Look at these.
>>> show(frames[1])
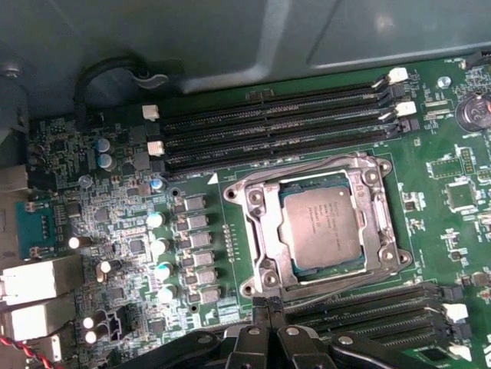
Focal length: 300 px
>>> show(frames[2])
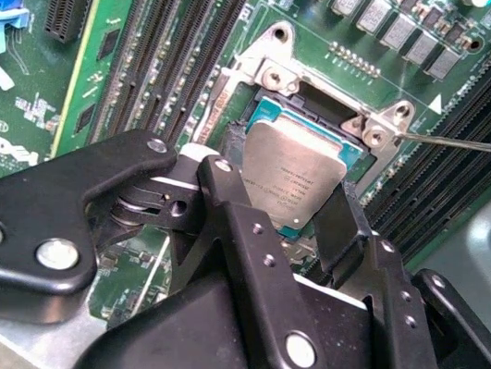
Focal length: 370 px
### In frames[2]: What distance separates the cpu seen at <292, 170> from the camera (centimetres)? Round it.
The cpu seen at <292, 170> lies at roughly 15 centimetres from the camera.

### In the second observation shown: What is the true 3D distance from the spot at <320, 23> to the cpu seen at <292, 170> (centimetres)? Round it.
The spot at <320, 23> and the cpu seen at <292, 170> sit about 5 centimetres from each other.

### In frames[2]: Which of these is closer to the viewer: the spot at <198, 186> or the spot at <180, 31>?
Between the spot at <198, 186> and the spot at <180, 31>, the one more in the foreground is the spot at <198, 186>.

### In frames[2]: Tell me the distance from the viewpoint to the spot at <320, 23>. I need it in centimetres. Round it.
The depth of the spot at <320, 23> is 13 centimetres.

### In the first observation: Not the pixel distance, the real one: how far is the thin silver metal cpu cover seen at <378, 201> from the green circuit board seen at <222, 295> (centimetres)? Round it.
The 3D distance between the thin silver metal cpu cover seen at <378, 201> and the green circuit board seen at <222, 295> comes to 11 centimetres.

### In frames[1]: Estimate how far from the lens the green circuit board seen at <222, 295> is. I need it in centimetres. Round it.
Looking through the camera, the green circuit board seen at <222, 295> is about 17 centimetres away.

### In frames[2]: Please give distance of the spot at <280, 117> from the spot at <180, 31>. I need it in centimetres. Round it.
The distance of the spot at <280, 117> from the spot at <180, 31> is about 5 centimetres.

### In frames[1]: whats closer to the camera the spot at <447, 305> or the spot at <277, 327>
Checking the spot at <447, 305> against the spot at <277, 327>, the one with less depth is the spot at <277, 327>.

